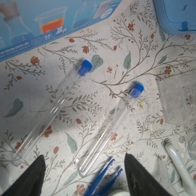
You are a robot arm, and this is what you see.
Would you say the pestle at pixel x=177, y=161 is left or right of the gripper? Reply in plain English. In the photo, the pestle at pixel x=177, y=161 is found to the right of the gripper.
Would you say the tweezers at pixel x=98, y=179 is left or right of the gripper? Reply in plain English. In the photo, the tweezers at pixel x=98, y=179 is found to the right of the gripper.
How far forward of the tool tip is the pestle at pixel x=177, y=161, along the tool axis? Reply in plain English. In the pointing direction, the distance still to close between the jaws and the pestle at pixel x=177, y=161 is 6.4 cm.
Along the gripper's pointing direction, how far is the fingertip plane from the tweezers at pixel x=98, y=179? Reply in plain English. Moving straight along its axis, the tool tip reaches the level of the tweezers at pixel x=98, y=179 after 3.4 cm.
